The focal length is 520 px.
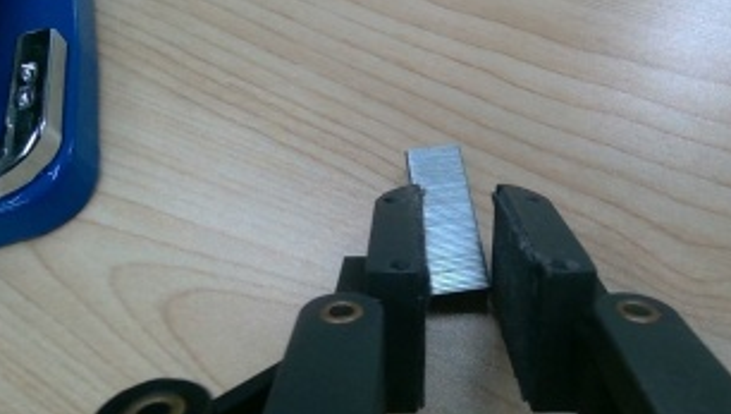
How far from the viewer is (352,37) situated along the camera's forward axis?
0.153m

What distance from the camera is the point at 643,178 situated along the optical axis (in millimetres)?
119

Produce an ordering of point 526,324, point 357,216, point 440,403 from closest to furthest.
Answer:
1. point 526,324
2. point 440,403
3. point 357,216

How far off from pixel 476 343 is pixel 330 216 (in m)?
0.044

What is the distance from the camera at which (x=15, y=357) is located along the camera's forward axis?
4.41 inches

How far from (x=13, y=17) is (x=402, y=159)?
0.371 ft

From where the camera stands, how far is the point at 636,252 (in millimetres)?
110

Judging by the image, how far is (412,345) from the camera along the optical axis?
0.073m

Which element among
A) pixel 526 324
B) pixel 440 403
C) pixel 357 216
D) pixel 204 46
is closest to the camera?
pixel 526 324

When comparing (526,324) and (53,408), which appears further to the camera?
(53,408)

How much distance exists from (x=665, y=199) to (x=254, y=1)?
131 millimetres

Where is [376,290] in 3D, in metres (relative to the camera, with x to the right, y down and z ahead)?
(0.002, 0.012, 0.072)

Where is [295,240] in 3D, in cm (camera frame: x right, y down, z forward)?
(-1.6, 0.8, 12.0)

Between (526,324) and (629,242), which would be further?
(629,242)

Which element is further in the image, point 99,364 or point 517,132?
point 517,132

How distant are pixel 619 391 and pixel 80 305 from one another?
0.354 ft

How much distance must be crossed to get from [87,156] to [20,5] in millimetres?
56

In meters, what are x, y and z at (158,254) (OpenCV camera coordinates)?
(-0.046, 0.011, 0.121)

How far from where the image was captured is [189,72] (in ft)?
0.493

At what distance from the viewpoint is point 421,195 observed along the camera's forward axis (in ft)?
0.310

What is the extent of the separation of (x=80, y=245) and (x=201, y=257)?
2.9 cm

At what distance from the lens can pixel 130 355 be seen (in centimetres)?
11.0

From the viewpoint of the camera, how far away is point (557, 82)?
137mm
